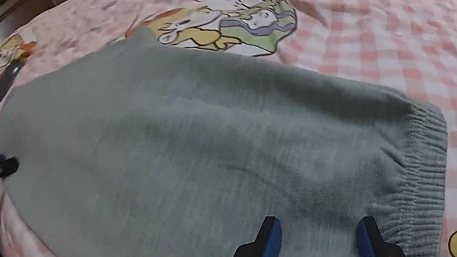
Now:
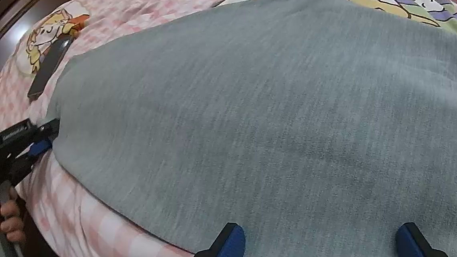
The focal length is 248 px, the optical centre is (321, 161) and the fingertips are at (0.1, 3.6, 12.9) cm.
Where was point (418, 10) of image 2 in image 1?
[236, 30]
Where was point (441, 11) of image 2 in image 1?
[269, 26]
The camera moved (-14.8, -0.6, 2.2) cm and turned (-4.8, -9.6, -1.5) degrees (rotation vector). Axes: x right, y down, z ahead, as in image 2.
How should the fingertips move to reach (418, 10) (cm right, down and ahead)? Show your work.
In image 1: (236, 30)
Lens distortion: too large to triangulate
Estimated depth ≈ 20.5 cm
Right of the camera ≈ 9.9 cm
Down from the camera ≈ -15.4 cm
Offset = (right, down, depth) - fingertips = (9.9, -15.4, 20.5) - (0.1, 3.6, 12.9) = (9.8, -19.0, 7.6) cm
Between the fingers? no
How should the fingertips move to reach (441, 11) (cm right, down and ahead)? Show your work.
In image 1: (269, 26)
Lens distortion: too large to triangulate
Estimated depth ≈ 21.5 cm
Right of the camera ≈ 13.4 cm
Down from the camera ≈ -16.6 cm
Offset = (right, down, depth) - fingertips = (13.4, -16.6, 21.5) - (0.1, 3.6, 12.9) = (13.3, -20.2, 8.6) cm
Between the fingers? no
